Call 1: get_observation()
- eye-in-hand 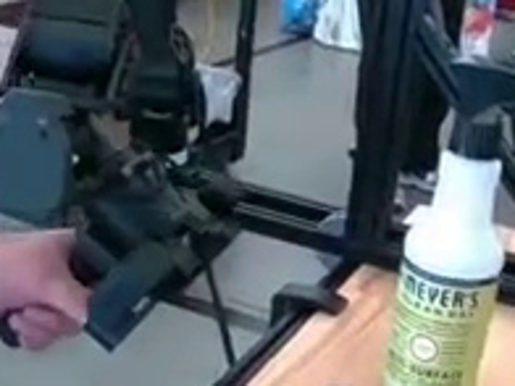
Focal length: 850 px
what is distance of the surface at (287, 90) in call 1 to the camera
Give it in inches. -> 150.7 in.
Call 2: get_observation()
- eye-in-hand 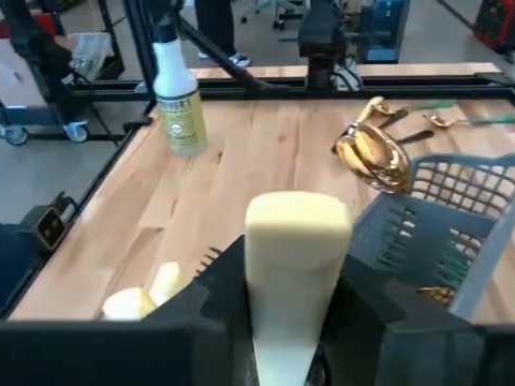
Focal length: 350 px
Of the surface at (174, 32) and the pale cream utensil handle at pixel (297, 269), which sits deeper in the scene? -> The surface at (174, 32).
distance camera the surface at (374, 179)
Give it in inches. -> 12.1 in.
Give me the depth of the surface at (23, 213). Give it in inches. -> 62.1 in.
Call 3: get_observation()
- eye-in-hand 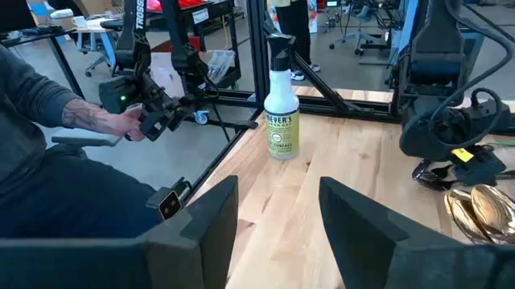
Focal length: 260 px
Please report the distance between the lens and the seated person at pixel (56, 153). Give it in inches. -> 30.0 in.
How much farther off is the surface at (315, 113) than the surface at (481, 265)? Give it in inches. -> 25.7 in.
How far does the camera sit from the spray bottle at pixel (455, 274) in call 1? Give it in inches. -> 21.3 in.
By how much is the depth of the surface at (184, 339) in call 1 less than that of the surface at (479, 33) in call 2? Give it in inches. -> 33.6 in.
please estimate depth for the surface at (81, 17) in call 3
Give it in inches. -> 97.1 in.
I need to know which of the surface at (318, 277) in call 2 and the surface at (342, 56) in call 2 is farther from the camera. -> The surface at (342, 56) in call 2.
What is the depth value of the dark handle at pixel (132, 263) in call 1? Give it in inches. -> 19.5 in.
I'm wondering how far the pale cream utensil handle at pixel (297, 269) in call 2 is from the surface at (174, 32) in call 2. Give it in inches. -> 19.8 in.
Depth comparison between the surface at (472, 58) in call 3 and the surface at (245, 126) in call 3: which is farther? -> The surface at (472, 58) in call 3.
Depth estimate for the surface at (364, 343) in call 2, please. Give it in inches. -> 2.6 in.
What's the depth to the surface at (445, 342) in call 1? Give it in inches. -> 21.9 in.
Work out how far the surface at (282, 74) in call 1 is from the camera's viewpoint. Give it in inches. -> 160.0 in.
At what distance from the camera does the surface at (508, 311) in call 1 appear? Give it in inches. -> 29.0 in.
